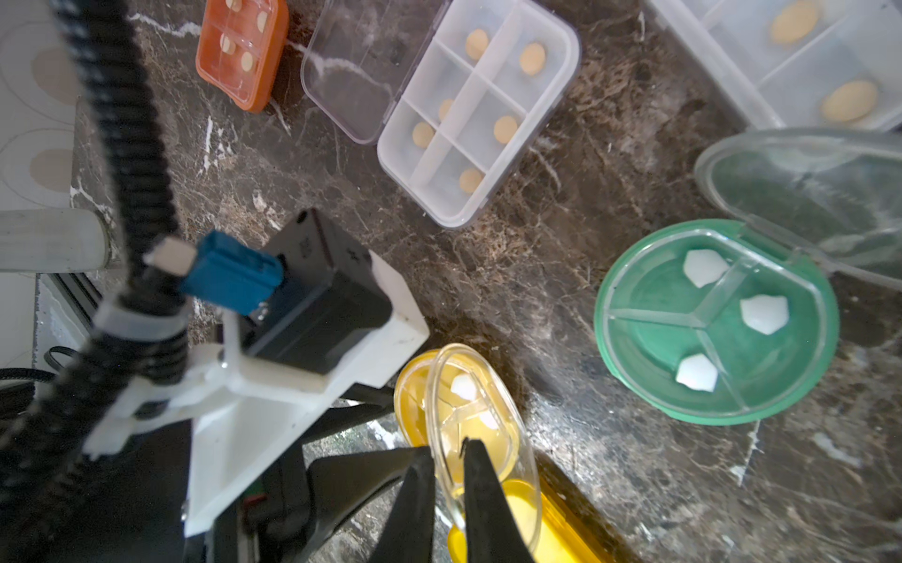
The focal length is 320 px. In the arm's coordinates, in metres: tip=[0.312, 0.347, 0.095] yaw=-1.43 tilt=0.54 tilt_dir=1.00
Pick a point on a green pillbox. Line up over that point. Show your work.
Green pillbox: pixel (708, 321)
Spot straight below the gripper: (515, 363)
Error right in the image ≈ 0.080 m
Error up in the image ≈ 0.031 m
Image right, in the arm's axes = (cos(yaw), sin(yaw)) = (cos(-1.43), sin(-1.43)) = (0.140, -0.990)
Image up, in the arm's axes = (-sin(yaw), cos(yaw)) = (0.990, 0.140)
Move = error right × image right + error up × image up = 0.080 × (0.140, -0.990) + 0.031 × (0.990, 0.140) = (0.042, -0.075) m
New position = tip + move = (0.312, 0.347) + (0.042, -0.075) = (0.354, 0.272) m
Distance to move = √(0.042² + (-0.075)²) = 0.086 m
Lined up to begin with (within 0.02 m)? 0.086 ≥ 0.02, so no
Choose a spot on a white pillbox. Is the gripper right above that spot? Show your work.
White pillbox: pixel (478, 112)
Spot straight below the gripper: (515, 363)
Error right in the image ≈ -0.021 m
Error up in the image ≈ 0.120 m
Image right, in the arm's axes = (cos(yaw), sin(yaw)) = (cos(-1.43), sin(-1.43)) = (0.140, -0.990)
Image up, in the arm's axes = (-sin(yaw), cos(yaw)) = (0.990, 0.140)
Move = error right × image right + error up × image up = -0.021 × (0.140, -0.990) + 0.120 × (0.990, 0.140) = (0.116, 0.038) m
New position = tip + move = (0.312, 0.347) + (0.116, 0.038) = (0.428, 0.385) m
Distance to move = √(0.116² + 0.038²) = 0.122 m
Lined up (within 0.02 m)? 0.122 ≥ 0.02, so no
